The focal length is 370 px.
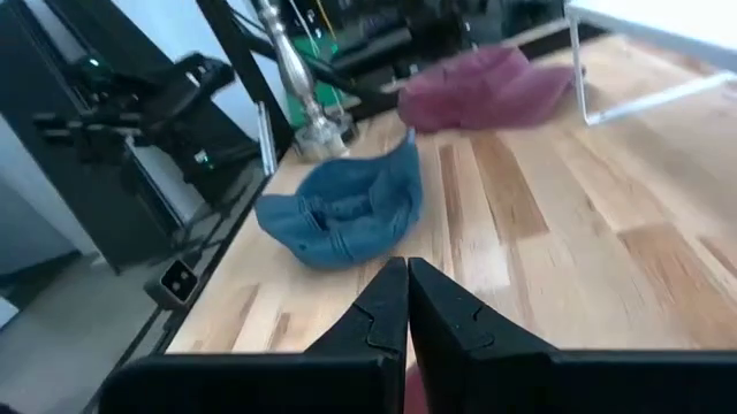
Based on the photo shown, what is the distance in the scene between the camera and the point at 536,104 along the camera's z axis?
489 mm

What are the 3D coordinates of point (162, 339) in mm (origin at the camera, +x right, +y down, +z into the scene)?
(-242, 150, 421)

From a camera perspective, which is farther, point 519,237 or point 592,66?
point 592,66

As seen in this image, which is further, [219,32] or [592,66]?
[219,32]

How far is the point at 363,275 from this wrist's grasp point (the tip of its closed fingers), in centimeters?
27.6

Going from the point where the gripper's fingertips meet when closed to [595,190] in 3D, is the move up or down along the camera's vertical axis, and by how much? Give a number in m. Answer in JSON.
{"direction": "up", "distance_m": 0.035}

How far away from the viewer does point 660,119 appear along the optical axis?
39.2 cm

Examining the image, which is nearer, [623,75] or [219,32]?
[623,75]

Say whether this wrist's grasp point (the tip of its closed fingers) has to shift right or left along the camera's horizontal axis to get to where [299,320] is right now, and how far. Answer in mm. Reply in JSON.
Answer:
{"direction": "left", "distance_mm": 83}

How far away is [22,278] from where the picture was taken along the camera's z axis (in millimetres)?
3451

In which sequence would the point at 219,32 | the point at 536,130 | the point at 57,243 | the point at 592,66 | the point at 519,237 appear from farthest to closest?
the point at 57,243 > the point at 219,32 > the point at 592,66 > the point at 536,130 > the point at 519,237

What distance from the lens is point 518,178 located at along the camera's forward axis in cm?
40.7

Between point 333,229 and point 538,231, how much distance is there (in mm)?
217

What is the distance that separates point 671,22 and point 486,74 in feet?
1.02

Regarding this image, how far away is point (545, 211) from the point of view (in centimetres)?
34.7

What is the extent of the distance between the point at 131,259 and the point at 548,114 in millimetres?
3513

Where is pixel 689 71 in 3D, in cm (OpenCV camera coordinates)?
(37.7, -16.5, 44.6)

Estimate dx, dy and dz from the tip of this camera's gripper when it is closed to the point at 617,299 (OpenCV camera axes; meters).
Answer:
(0.153, 0.043, 0.141)

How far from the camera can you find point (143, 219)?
9.697 feet

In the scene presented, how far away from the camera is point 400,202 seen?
1.321ft

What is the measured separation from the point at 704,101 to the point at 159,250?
3.49 meters

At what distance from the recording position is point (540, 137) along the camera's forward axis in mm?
458

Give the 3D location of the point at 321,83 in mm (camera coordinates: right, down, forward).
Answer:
(-114, -266, 794)

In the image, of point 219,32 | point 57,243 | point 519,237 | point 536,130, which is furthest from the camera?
point 57,243

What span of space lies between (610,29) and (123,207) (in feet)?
11.07

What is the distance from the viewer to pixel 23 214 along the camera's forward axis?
317.4 centimetres

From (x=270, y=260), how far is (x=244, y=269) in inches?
1.44
